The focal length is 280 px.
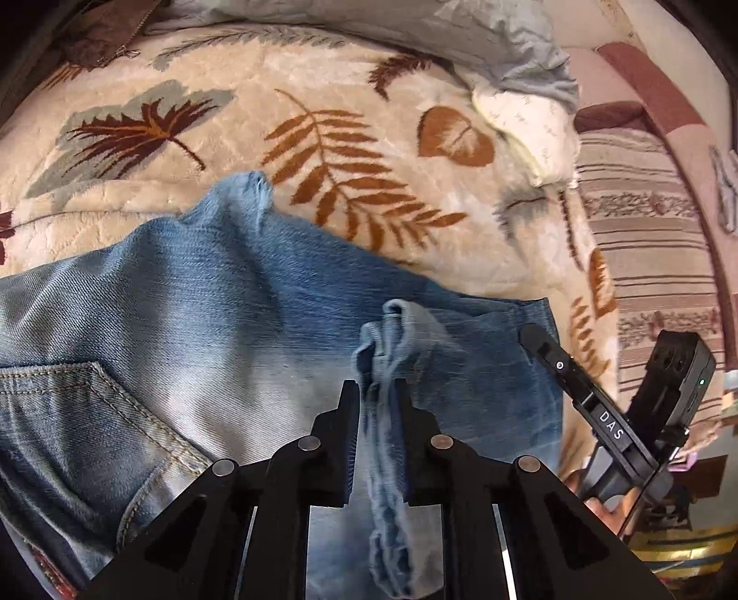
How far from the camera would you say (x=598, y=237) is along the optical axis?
0.415 meters

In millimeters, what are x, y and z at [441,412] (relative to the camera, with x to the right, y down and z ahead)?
(36, 51, 142)

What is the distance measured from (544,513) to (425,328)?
0.318 feet

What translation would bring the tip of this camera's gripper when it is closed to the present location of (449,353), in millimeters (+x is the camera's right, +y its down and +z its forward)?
(39, -16, 12)

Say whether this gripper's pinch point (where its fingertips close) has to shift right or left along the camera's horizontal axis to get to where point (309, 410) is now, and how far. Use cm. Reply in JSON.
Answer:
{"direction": "left", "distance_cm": 2.7}

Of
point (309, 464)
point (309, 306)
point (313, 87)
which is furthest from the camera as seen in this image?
point (313, 87)

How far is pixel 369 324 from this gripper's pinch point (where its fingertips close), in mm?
31

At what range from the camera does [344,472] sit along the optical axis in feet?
0.229

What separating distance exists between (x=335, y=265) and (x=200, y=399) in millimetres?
82

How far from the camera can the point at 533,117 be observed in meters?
0.302

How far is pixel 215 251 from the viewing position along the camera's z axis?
0.097m

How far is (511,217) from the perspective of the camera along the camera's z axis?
281 millimetres

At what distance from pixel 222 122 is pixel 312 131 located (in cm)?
6.8

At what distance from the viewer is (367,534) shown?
11.6cm

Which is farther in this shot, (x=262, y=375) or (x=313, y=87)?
(x=313, y=87)

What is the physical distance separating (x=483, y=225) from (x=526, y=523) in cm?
23.1

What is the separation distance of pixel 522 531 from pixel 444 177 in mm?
260

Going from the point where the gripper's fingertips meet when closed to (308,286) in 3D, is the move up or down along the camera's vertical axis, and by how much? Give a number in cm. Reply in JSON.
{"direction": "up", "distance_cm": 4.8}

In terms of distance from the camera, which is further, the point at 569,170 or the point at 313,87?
the point at 569,170

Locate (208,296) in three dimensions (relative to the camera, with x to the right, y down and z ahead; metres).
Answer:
(-0.064, -0.008, 0.097)

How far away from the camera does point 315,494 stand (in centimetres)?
6.3

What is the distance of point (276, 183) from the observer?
0.502 ft

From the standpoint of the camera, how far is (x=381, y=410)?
12.3 cm

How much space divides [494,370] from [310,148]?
19.3 cm

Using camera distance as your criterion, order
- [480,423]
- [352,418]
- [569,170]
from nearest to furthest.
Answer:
[352,418]
[480,423]
[569,170]

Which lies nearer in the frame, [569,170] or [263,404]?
[263,404]

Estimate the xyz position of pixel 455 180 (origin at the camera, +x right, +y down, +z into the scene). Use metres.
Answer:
(0.077, -0.128, 0.239)
